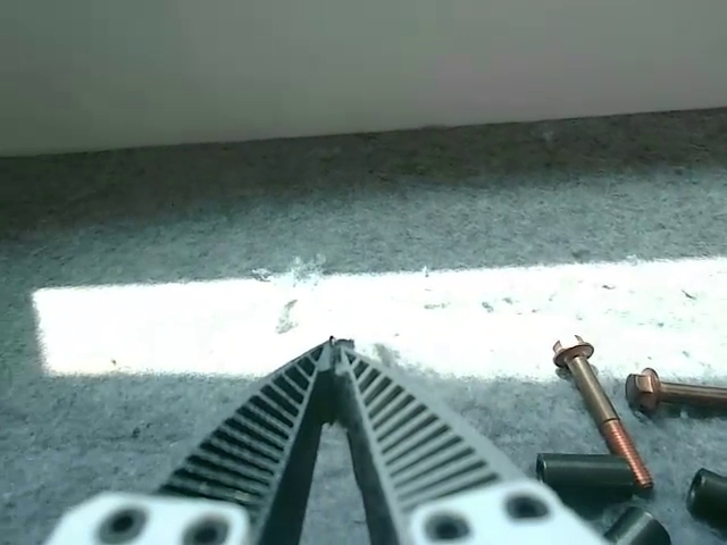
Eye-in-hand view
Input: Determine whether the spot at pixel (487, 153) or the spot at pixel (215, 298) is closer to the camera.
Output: the spot at pixel (215, 298)
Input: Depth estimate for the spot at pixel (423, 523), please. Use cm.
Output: approx. 7.1 centimeters
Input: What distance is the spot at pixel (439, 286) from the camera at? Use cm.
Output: approx. 31.1 centimeters
